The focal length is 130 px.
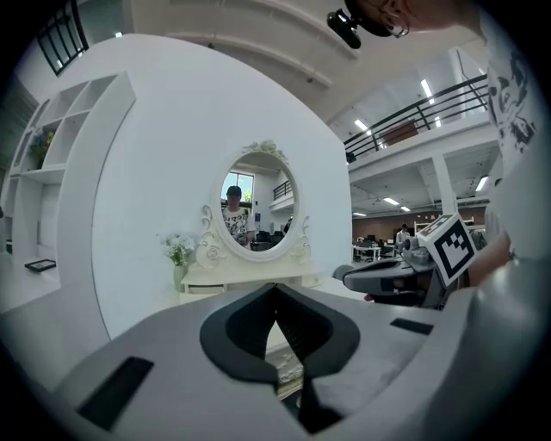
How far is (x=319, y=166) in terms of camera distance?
973 millimetres

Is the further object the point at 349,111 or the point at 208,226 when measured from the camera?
the point at 349,111

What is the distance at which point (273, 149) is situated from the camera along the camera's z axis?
2.454 feet

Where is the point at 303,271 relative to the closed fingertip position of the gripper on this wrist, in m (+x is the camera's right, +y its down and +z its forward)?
(0.148, 0.229, 0.572)

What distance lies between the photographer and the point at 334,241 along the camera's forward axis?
0.977 m

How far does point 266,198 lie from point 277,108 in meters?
0.792

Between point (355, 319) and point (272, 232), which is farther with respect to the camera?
point (272, 232)

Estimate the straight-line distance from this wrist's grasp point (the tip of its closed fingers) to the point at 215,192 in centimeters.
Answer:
60.7

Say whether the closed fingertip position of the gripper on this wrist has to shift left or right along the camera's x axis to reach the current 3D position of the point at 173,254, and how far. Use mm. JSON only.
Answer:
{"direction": "left", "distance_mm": 396}

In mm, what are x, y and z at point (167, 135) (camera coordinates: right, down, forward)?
(-616, -487, 537)

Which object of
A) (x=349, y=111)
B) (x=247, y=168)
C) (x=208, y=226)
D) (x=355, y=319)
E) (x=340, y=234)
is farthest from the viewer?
(x=349, y=111)

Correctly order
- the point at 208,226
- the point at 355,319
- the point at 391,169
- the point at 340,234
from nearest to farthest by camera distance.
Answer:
the point at 355,319
the point at 208,226
the point at 340,234
the point at 391,169

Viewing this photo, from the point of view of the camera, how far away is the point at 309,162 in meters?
0.919

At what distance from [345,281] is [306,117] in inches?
53.22

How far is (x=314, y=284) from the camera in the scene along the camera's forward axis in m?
0.671

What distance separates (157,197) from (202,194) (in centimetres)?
23.7

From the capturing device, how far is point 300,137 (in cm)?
92.0

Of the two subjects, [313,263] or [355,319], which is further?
[313,263]

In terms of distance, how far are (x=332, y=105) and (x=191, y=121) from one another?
472.4 centimetres

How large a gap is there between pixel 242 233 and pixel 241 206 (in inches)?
5.93

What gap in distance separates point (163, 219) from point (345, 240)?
4.323 feet

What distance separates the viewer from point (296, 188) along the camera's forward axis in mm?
815

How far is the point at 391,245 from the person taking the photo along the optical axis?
551.3cm

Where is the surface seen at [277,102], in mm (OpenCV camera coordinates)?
(21, -990, 871)

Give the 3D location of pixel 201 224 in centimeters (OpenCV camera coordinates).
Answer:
(-37.6, 1.9, 60.8)

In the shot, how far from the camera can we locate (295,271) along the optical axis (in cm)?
68.0

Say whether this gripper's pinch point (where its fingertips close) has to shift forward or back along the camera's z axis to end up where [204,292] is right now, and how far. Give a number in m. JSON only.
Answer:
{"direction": "forward", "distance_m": 0.345}
